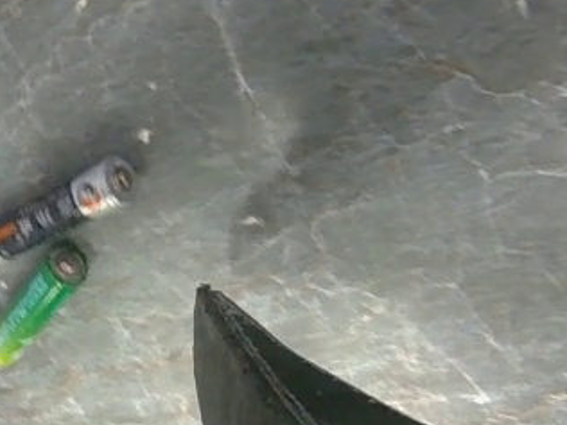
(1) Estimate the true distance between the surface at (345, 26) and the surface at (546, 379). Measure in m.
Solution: roughly 0.077 meters
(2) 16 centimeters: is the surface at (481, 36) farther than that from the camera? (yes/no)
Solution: no
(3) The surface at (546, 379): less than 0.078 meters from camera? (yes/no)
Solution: no
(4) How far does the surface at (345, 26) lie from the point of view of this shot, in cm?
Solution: roughly 12.6 centimeters
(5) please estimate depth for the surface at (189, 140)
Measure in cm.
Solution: roughly 14.5 centimeters
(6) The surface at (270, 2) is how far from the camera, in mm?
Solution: roughly 126 millimeters
